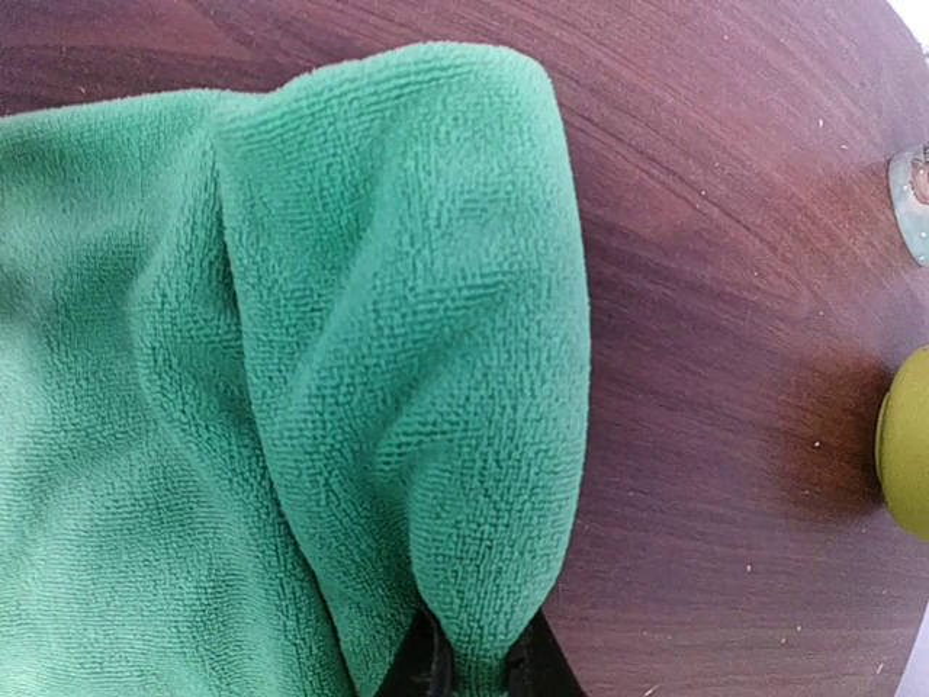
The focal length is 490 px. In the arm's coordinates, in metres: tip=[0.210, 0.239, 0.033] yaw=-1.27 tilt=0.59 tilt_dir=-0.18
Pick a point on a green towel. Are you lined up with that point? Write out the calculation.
Green towel: at (295, 333)
Going straight down, the gripper lands at: (479, 609)
Gap right in the image ≈ -0.035 m
Gap up in the image ≈ 0.056 m
Image right, in the arm's axes = (cos(yaw), sin(yaw)) = (cos(-1.27), sin(-1.27)) = (0.296, -0.955)
Image up, in the arm's axes = (-sin(yaw), cos(yaw)) = (0.955, 0.296)
Move = gap right × image right + gap up × image up = -0.035 × (0.296, -0.955) + 0.056 × (0.955, 0.296) = (0.043, 0.050) m
Target = tip + move = (0.210, 0.239) + (0.043, 0.050) = (0.253, 0.289) m
Distance to move = √(0.043² + 0.050²) = 0.066 m
Lined up (within 0.02 m)? 0.066 ≥ 0.02, so no
